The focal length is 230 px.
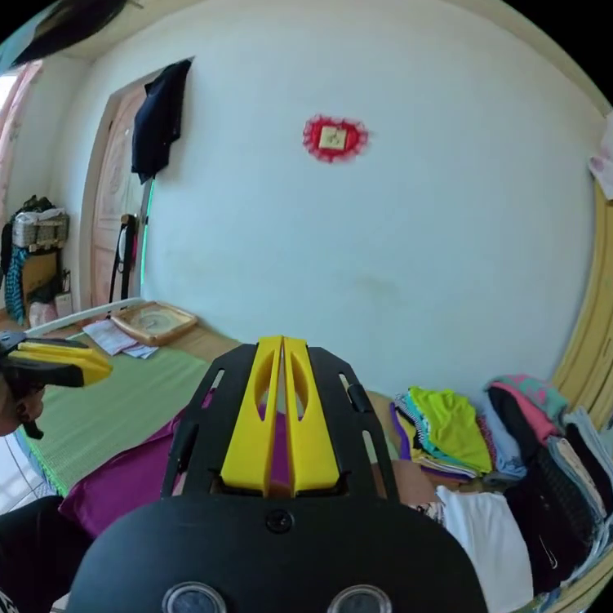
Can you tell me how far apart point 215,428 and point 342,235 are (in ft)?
4.24

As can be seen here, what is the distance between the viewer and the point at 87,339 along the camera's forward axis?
3.288 ft

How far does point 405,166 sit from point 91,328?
212.1 cm

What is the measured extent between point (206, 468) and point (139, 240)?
215.8cm

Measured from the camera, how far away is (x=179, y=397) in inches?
34.74

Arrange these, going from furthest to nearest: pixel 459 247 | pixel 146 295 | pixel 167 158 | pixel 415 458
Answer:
1. pixel 146 295
2. pixel 167 158
3. pixel 459 247
4. pixel 415 458

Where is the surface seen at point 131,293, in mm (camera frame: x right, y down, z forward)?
(-1529, -174, 1664)

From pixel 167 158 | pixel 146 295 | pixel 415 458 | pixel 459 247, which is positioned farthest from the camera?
pixel 146 295

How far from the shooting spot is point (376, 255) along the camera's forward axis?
1.23 metres

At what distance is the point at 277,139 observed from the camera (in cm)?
122.7

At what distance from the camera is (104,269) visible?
190.1 cm

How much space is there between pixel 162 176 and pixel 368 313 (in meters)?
1.82

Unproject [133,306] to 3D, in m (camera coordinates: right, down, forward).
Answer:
(-1.287, -0.047, 1.424)

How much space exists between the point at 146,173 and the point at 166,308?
1092mm

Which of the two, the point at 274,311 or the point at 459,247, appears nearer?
the point at 459,247

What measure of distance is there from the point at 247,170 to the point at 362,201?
0.73 metres

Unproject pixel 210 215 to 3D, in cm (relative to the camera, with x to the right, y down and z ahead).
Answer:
(-62.4, -63.2, 142.8)

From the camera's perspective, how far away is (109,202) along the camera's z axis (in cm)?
172.4

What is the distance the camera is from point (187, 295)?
1593 millimetres

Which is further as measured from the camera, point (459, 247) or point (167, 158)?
point (167, 158)

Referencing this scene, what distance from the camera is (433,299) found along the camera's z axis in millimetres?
1189

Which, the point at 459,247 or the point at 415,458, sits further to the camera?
the point at 459,247

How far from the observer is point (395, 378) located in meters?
1.33
